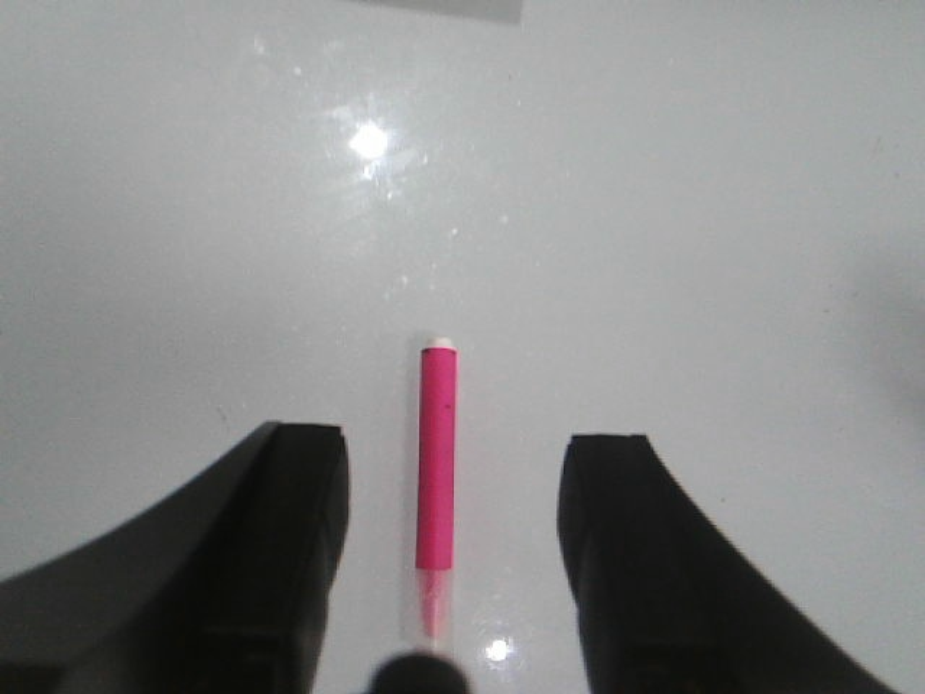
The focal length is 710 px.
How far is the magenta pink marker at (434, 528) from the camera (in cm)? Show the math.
Real size: about 12.7 cm
Edges: (433, 642), (438, 339)
Apparent size = sqrt((438 - 433)^2 + (642 - 339)^2) = 303 px
Distance = focal length * real size / apparent size = 710 * 12.7 / 303 = 29.8 cm
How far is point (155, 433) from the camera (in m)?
0.31
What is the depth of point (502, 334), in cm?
32.6
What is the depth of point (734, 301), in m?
0.34
